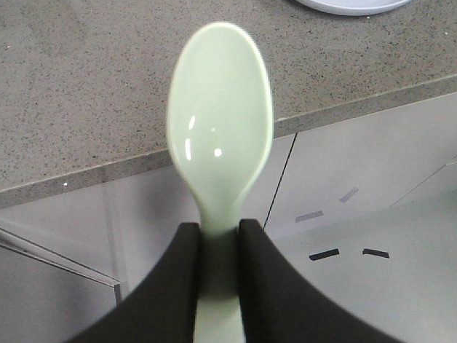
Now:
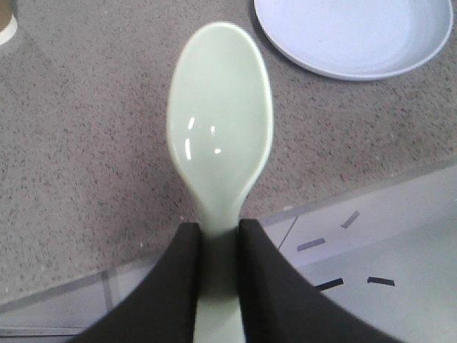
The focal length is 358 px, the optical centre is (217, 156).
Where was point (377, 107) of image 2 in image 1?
[367, 40]
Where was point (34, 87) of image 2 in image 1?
[60, 16]
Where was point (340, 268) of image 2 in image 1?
[337, 239]
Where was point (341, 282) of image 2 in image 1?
[337, 253]
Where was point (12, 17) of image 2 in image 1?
out of view
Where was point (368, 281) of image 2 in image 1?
[363, 253]
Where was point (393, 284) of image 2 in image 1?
[387, 256]
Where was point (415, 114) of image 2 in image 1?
[401, 47]
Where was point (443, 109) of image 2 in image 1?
[427, 43]
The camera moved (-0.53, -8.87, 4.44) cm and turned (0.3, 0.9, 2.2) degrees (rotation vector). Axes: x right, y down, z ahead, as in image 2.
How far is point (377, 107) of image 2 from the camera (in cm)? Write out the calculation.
In image 1: (367, 40)
Lens distortion: small
Without the rotation = (367, 40) rotated by (-0.3, -0.9, -2.2) degrees = (356, 37)
Disparity in y = 37 - 107 = -70 px
Pixels from centre = 37 - 156 = -119 px
Depth = (focal length * move down - pixels from centre * move ahead) / disparity = (358 * (-8.87) - (-119) * 4.44) / (-70) = (-3175.46 - (-528.36)) / (-70) = -2647.1 / (-70) = 37.8 cm
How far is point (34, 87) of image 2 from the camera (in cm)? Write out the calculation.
In image 1: (60, 16)
Lens distortion: small
Without the rotation = (60, 16) rotated by (-0.3, -0.9, -2.2) degrees = (48, 23)
Disparity in y = 23 - 87 = -64 px
Pixels from centre = 23 - 156 = -133 px
Depth = (focal length * move down - pixels from centre * move ahead) / disparity = (358 * (-8.87) - (-133) * 4.44) / (-64) = (-3175.46 - (-590.52)) / (-64) = -2584.94 / (-64) = 40.4 cm
